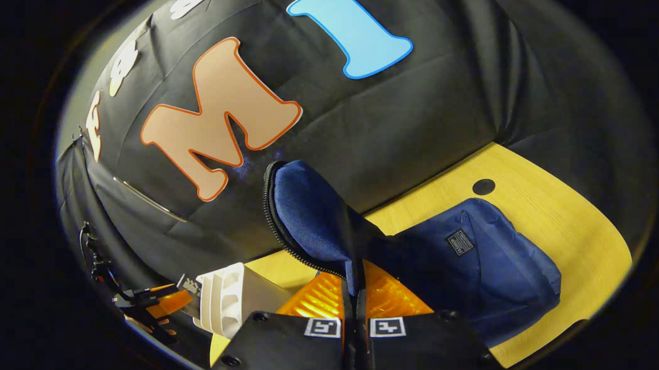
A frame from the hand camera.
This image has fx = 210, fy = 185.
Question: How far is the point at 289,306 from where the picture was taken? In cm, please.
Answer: 8.5 centimeters.

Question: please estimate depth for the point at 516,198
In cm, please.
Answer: 27.5 centimeters.

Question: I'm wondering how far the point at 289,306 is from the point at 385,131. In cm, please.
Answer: 41.0 centimeters.

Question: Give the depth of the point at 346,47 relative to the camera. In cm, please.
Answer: 30.9 centimeters.

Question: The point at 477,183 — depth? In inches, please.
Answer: 15.1 inches.

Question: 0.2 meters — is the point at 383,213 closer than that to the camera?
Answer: No.

